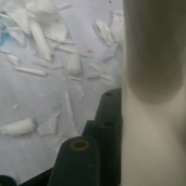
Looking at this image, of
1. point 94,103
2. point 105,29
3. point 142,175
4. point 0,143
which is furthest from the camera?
point 105,29

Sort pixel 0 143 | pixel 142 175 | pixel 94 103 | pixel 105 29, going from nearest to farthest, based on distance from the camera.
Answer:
pixel 142 175 < pixel 0 143 < pixel 94 103 < pixel 105 29

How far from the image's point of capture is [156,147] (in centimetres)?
8.2

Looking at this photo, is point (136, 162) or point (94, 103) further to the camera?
point (94, 103)

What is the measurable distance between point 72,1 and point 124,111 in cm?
15.6

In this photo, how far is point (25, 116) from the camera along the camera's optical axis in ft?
0.54

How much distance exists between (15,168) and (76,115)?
0.05 meters

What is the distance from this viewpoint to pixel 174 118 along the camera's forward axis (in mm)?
87

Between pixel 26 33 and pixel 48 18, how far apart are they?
19 mm

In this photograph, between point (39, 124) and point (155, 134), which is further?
point (39, 124)

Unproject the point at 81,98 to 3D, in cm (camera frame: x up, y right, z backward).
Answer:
(-0.5, -0.7, -17.5)

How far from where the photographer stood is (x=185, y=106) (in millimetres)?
89

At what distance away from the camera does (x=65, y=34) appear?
195 mm

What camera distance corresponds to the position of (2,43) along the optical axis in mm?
187

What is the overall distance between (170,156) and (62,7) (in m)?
0.17

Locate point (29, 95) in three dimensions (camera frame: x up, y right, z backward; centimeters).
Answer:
(-0.2, -4.2, -17.1)

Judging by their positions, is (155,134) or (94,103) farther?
(94,103)

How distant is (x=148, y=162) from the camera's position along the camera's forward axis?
79mm

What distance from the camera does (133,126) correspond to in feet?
0.29

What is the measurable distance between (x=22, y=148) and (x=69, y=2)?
0.13 metres

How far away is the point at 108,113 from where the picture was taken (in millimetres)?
90

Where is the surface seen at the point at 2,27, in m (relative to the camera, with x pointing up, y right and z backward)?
(0.049, -0.067, -0.192)
